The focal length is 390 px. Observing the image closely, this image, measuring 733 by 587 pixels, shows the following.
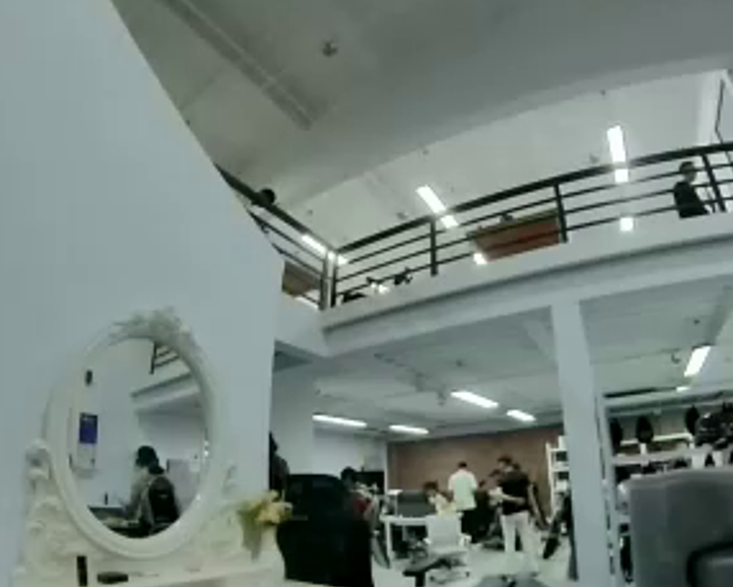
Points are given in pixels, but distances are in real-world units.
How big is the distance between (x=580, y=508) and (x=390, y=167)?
452.7cm

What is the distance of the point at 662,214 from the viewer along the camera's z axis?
100.18 inches

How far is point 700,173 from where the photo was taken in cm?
246.5

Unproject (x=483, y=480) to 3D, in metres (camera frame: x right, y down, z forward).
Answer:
(1.782, 3.077, 5.649)

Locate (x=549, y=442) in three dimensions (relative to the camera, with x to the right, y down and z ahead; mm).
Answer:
(3028, 2513, 5691)

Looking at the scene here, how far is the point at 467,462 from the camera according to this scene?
19.246 ft

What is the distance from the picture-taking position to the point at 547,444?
5.652m

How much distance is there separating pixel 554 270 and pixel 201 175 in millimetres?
2387

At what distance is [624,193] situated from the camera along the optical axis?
9.532ft

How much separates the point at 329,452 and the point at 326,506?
4.722 meters

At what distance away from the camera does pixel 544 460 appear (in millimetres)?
5505

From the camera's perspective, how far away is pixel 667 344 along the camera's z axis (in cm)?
339.0

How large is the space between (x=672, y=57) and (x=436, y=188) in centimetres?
312.2

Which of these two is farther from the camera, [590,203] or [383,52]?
[383,52]

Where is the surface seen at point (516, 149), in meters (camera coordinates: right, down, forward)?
(1.699, -1.828, 4.491)

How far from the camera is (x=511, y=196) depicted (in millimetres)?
3572

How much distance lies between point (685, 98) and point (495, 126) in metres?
2.288

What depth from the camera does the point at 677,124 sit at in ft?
11.776

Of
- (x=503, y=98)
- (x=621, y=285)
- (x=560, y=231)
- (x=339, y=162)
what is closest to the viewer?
(x=621, y=285)

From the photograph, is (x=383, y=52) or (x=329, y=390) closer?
(x=383, y=52)

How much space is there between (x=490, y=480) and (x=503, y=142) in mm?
5108

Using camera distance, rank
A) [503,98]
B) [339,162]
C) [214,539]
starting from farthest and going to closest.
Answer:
[339,162]
[503,98]
[214,539]

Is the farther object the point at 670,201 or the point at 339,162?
the point at 339,162
